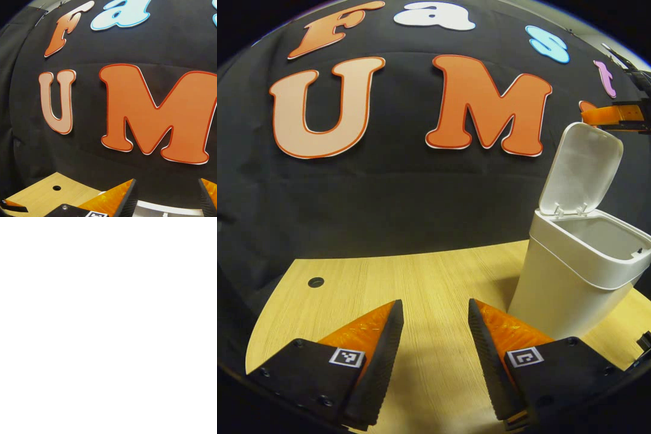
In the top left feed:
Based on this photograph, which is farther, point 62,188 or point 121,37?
point 62,188

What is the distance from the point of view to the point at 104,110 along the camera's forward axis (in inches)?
16.75

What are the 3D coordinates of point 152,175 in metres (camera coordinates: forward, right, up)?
(0.386, 0.129, -0.249)

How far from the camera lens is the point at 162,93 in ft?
1.030

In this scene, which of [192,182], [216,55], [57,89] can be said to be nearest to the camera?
[216,55]

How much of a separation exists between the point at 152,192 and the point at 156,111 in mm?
363

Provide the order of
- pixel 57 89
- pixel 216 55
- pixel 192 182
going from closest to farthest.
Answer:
pixel 216 55
pixel 192 182
pixel 57 89

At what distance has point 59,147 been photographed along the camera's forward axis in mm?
626

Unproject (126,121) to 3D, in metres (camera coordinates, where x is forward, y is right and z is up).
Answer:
(0.382, 0.052, -0.039)

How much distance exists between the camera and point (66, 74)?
1.626 feet

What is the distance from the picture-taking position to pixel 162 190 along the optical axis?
384 millimetres

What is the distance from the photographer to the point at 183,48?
26.8 centimetres

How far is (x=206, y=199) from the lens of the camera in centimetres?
6.7

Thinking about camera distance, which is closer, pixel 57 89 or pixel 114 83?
pixel 114 83

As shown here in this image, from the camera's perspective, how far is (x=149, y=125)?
0.347 metres

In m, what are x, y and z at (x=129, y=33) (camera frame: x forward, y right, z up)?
(0.339, 0.033, 0.240)

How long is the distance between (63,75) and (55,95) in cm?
10.2

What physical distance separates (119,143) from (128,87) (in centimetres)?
19.4

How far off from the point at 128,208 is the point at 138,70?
331 mm

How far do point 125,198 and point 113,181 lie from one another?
0.470 metres

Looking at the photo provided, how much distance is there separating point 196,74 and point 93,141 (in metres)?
0.409

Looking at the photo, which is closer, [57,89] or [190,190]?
[190,190]

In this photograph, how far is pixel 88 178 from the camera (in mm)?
592
